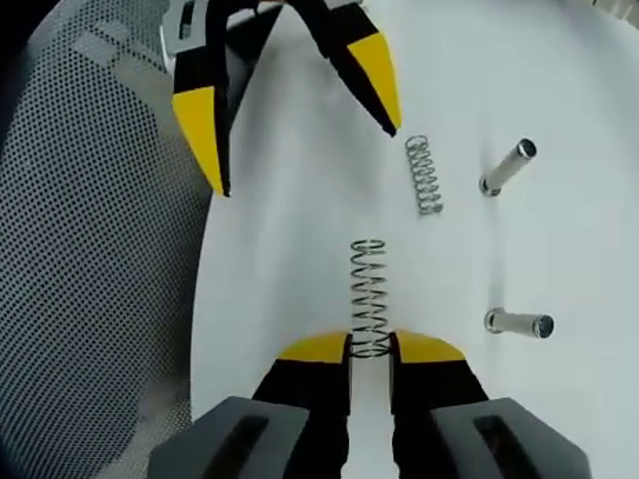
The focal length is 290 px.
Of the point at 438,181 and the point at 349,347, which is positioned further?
the point at 438,181

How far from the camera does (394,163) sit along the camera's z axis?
0.613 ft

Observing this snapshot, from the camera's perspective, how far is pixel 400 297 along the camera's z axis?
169 millimetres

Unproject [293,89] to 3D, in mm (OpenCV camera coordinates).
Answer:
(-24, -120, 213)

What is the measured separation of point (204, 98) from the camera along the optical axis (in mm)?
108

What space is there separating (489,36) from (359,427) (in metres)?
0.35

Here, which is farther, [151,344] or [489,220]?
[151,344]

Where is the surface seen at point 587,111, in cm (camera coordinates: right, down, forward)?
(25.3, -11.7, 17.0)

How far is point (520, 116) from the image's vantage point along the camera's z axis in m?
0.18

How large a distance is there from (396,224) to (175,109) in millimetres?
140

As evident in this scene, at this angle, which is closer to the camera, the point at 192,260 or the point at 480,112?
the point at 480,112

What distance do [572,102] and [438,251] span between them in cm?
20.8

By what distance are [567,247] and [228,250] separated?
240 millimetres

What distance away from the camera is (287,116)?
20.8cm

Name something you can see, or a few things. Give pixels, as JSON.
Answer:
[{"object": "grey mesh chair", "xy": [89, 224]}]

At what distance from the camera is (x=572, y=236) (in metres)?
0.15

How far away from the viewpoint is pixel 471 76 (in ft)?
0.64

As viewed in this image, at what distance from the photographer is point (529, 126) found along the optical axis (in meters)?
0.18
